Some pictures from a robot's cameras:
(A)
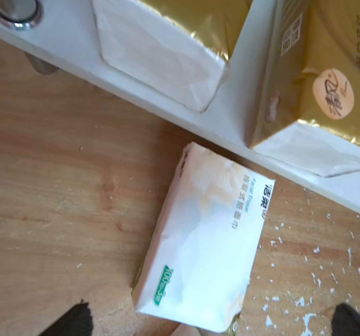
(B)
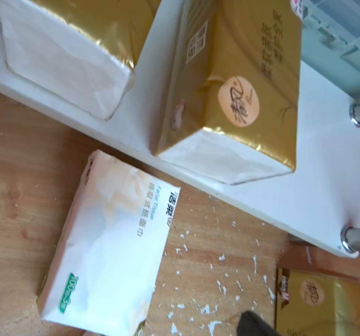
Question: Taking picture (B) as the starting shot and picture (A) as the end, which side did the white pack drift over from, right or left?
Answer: Left.

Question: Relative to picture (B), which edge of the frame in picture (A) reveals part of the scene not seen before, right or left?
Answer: Left.

